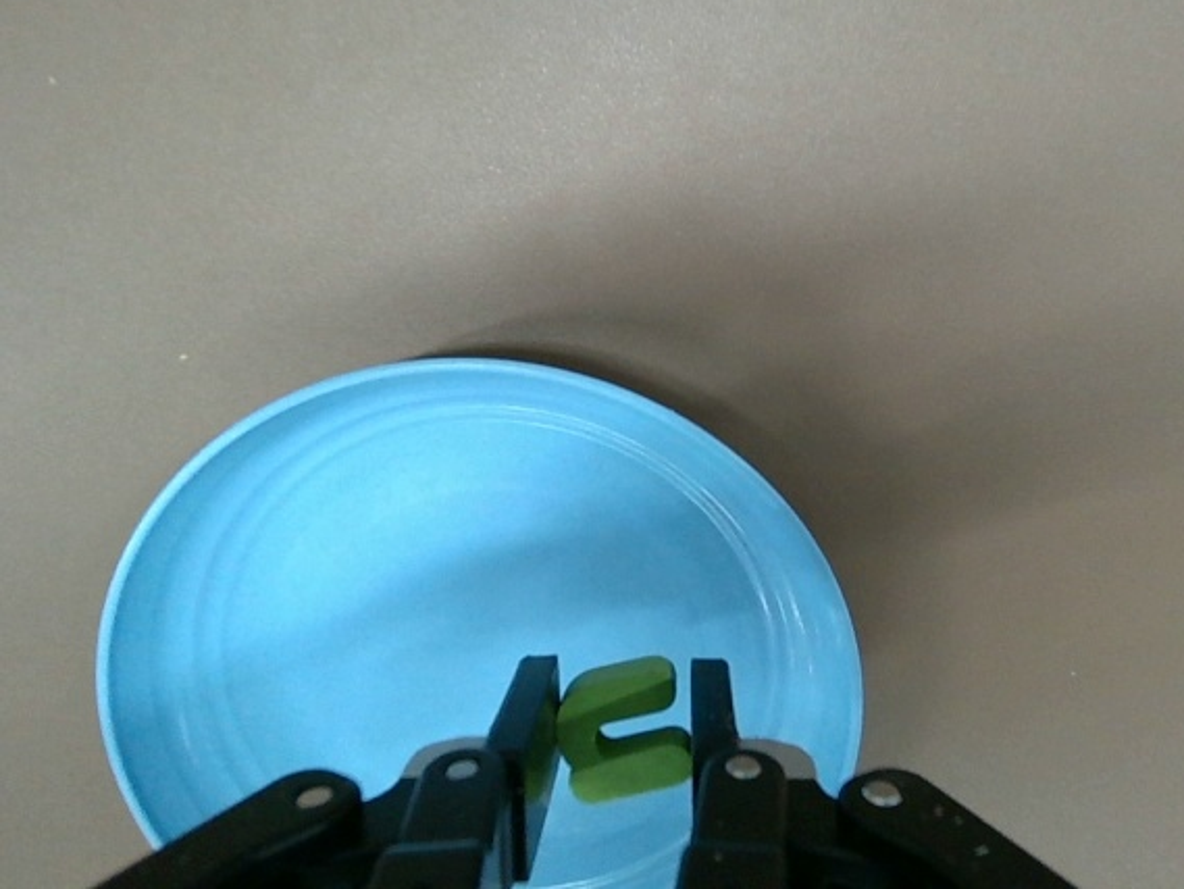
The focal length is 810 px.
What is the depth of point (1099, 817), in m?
0.250
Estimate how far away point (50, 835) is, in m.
0.243
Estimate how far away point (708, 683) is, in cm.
14.7
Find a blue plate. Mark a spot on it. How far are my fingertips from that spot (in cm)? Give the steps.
Where the fingertips would meet: at (621, 703), depth: about 16.4 cm
Blue plate: at (336, 588), depth: about 21.8 cm
Forward = object depth - fingertip depth = 21.8 - 16.4 = 5.4 cm
Right of the fingertips: about -8.1 cm
Down from the fingertips: about -1.1 cm
Total distance = sqrt(forward^2 + right^2 + down^2) = sqrt(5.4^2 + (-8.1)^2 + (-1.1)^2) = 9.8 cm
